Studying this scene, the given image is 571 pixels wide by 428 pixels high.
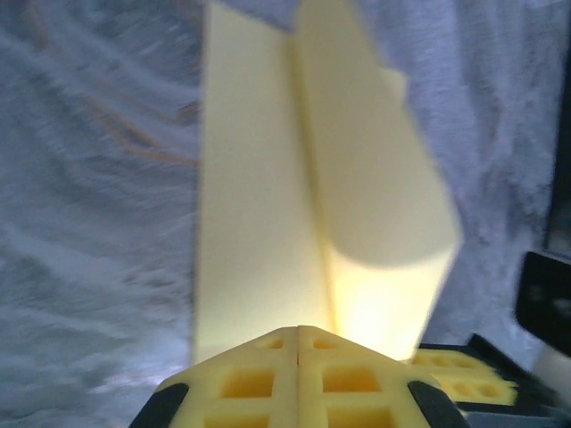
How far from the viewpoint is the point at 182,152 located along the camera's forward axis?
9.6cm

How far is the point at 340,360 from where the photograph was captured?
0.072 meters

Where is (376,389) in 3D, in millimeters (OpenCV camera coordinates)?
(16, 33, 65)

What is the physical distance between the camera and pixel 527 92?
288 mm

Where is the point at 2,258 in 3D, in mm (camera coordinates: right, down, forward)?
(-60, 9, 72)

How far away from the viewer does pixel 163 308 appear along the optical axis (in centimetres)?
9.8

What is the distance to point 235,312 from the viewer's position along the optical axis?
0.114 meters

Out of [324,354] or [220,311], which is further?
[220,311]

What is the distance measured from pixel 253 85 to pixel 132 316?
0.076 metres

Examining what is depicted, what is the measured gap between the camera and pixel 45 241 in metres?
0.077

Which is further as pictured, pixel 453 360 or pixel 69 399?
pixel 453 360

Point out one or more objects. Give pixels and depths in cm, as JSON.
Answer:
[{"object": "paper", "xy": [259, 196], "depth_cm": 11.5}]

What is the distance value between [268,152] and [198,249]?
39mm

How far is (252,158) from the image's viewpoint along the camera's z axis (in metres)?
0.111

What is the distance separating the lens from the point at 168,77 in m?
0.090

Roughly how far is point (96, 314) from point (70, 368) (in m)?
0.014

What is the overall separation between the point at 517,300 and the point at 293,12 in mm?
176

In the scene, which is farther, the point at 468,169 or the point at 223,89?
the point at 468,169
